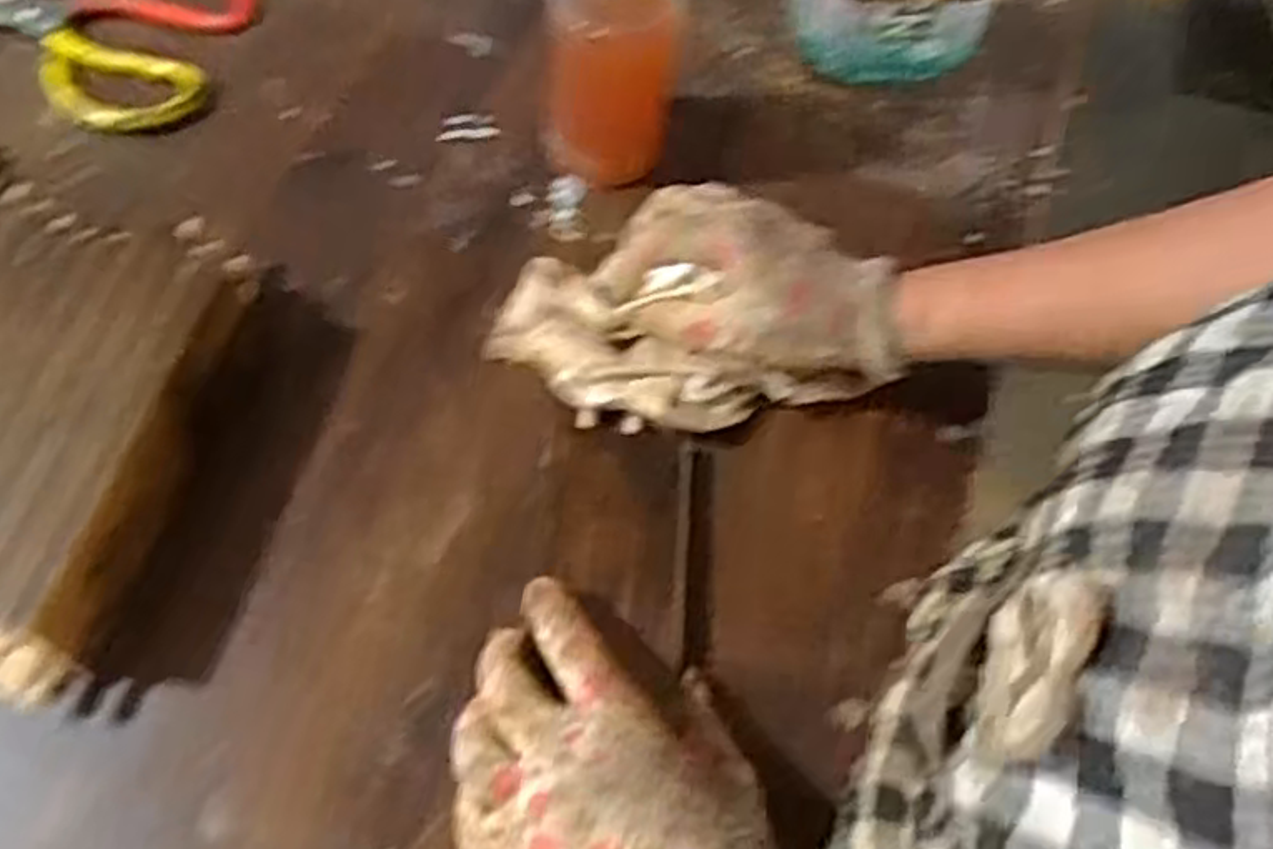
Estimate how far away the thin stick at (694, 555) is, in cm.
47.7
